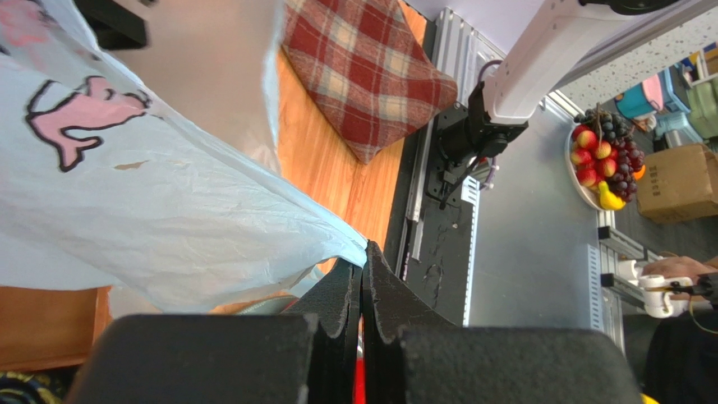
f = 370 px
What's the z-distance of the spot at [373, 28] from the camera?
=> The depth is 0.55 m.
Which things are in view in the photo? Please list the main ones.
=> Pale plastic sheet, plaid cloth, robot arm, fruit, cardboard box
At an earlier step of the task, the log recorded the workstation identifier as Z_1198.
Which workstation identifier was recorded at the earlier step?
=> The recorded workstation identifier was Z_1198.
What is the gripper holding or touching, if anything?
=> A pale, thin sheet with pink printed figures
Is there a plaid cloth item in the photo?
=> Yes, a red and white plaid cloth item is visible.
Distance from the spot at [339, 312] to the cardboard box at [679, 181]?
=> Somewhere around 3.43 m.
How far is the cardboard box at [679, 181] from me, looking through this camera?
=> Depth: 2.62 m.
